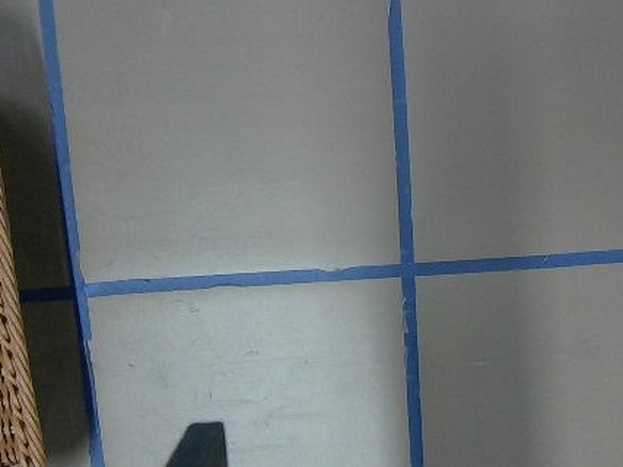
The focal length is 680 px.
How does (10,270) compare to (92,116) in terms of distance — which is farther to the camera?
(92,116)

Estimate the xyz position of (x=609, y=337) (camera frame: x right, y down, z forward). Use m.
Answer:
(0.220, 0.077, 0.484)

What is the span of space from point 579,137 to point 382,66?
0.490 feet

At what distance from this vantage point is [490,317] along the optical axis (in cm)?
49.0

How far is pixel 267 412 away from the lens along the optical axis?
1.665 feet

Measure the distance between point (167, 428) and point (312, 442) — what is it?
0.11 m

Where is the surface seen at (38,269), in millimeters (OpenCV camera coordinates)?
(-195, 26, 512)

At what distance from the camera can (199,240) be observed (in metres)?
0.50

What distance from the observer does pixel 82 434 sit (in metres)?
0.52

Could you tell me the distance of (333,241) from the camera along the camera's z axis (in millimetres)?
495

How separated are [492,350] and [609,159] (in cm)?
16.2

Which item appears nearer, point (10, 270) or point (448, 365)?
point (10, 270)

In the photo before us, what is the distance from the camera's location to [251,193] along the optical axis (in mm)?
497

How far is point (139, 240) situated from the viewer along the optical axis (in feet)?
1.66

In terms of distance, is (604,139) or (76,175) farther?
(76,175)

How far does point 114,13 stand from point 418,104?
0.22 metres

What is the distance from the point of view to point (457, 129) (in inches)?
18.98

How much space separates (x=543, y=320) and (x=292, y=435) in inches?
8.09

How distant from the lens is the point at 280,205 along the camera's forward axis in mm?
496

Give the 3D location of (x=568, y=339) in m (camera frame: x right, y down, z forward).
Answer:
(0.190, 0.078, 0.486)

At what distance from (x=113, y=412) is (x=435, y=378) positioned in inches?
9.45
